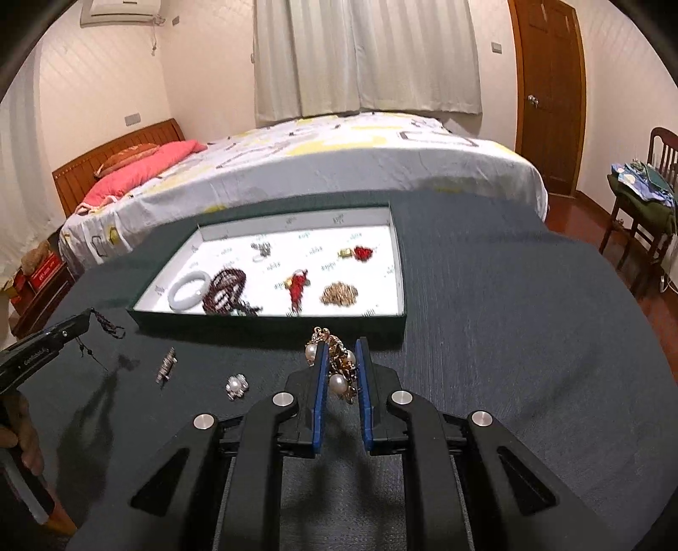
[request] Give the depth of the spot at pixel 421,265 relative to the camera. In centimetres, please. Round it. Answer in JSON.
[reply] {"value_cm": 29}
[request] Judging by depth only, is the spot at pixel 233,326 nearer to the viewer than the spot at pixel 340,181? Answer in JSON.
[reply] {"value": true}
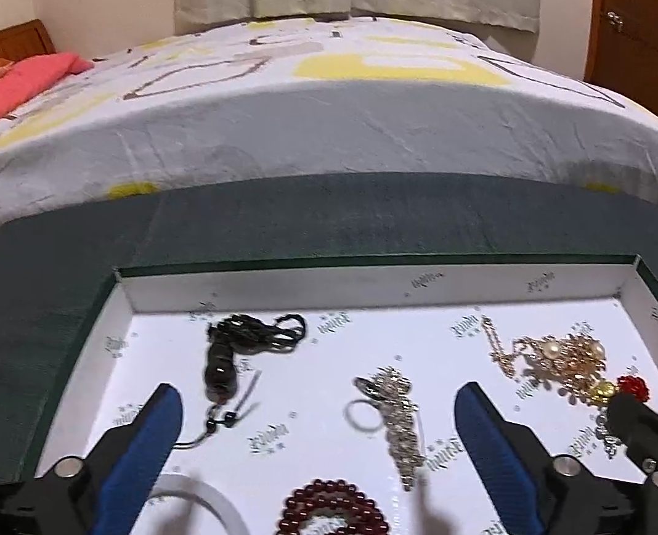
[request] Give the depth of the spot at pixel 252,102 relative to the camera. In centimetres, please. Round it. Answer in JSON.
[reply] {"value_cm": 36}
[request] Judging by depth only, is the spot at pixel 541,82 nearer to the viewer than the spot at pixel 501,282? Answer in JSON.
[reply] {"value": false}
